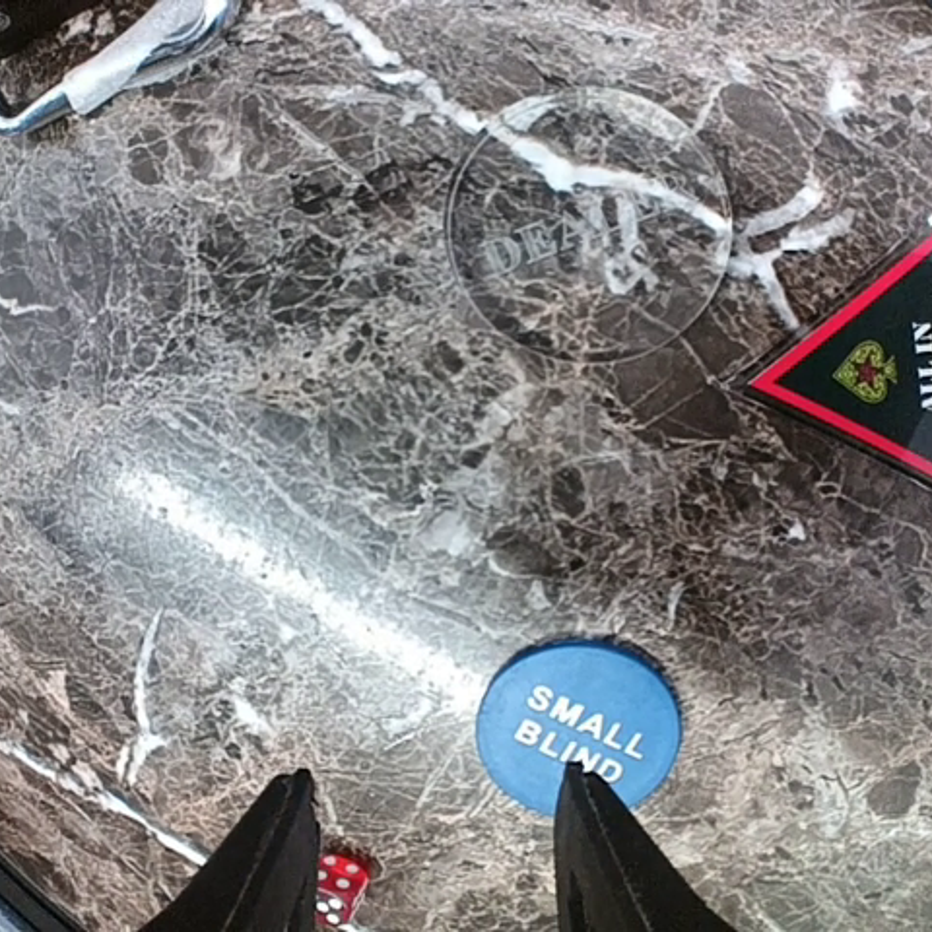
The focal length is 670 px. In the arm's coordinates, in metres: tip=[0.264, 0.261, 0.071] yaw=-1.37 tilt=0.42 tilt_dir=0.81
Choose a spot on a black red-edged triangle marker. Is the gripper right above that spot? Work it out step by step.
Black red-edged triangle marker: at (880, 369)
Going straight down, the gripper lands at: (499, 667)
Error right in the image ≈ 0.080 m
Error up in the image ≈ 0.068 m
Image right, in the arm's axes = (cos(yaw), sin(yaw)) = (cos(-1.37), sin(-1.37)) = (0.199, -0.980)
Image up, in the arm's axes = (-sin(yaw), cos(yaw)) = (0.980, 0.199)
Move = error right × image right + error up × image up = 0.080 × (0.199, -0.980) + 0.068 × (0.980, 0.199) = (0.083, -0.065) m
Goal = tip + move = (0.264, 0.261) + (0.083, -0.065) = (0.347, 0.196) m
Distance to move = √(0.083² + (-0.065)²) = 0.105 m
Lined up (within 0.02 m)? 0.105 ≥ 0.02, so no
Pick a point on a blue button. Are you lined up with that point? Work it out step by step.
Blue button: at (579, 729)
Going straight down, the gripper lands at: (499, 667)
Error right in the image ≈ 0.020 m
Error up in the image ≈ -0.014 m
Image right, in the arm's axes = (cos(yaw), sin(yaw)) = (cos(-1.37), sin(-1.37)) = (0.199, -0.980)
Image up, in the arm's axes = (-sin(yaw), cos(yaw)) = (0.980, 0.199)
Move = error right × image right + error up × image up = 0.020 × (0.199, -0.980) + (-0.014) × (0.980, 0.199) = (-0.010, -0.022) m
Goal = tip + move = (0.264, 0.261) + (-0.010, -0.022) = (0.254, 0.239) m
Distance to move = √((-0.010)² + (-0.022)²) = 0.024 m
Lined up (within 0.02 m)? 0.024 ≥ 0.02, so no
